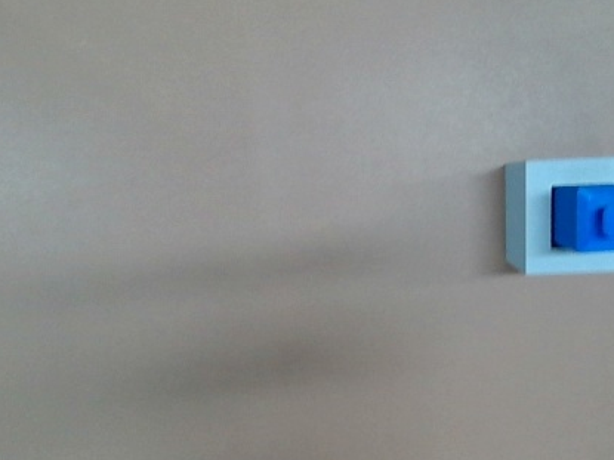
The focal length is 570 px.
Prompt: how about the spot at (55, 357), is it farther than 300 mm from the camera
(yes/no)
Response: Yes.

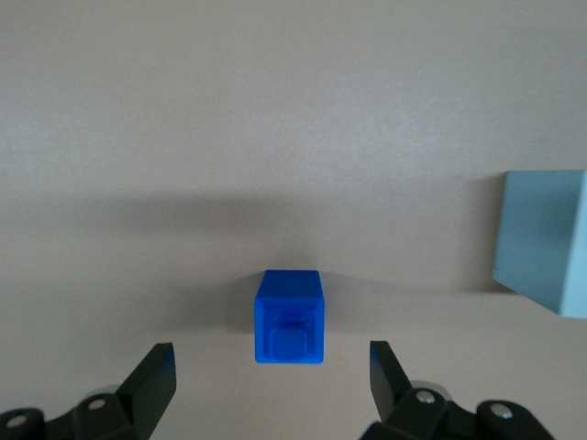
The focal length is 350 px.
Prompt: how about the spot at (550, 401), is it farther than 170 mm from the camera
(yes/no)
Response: Yes.

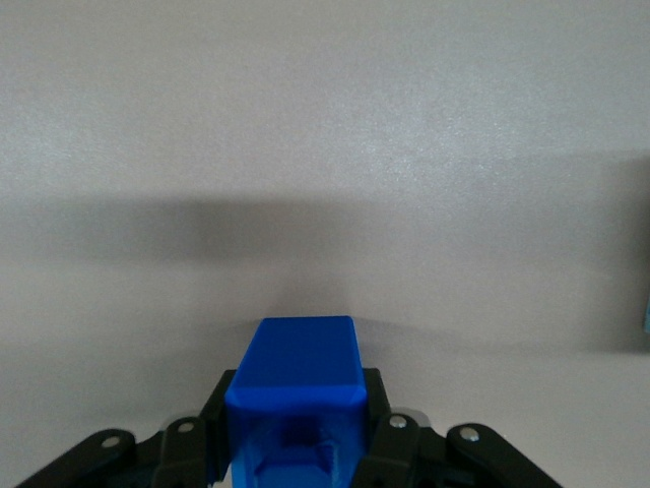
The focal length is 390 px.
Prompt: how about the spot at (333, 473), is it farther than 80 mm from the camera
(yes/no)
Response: Yes.

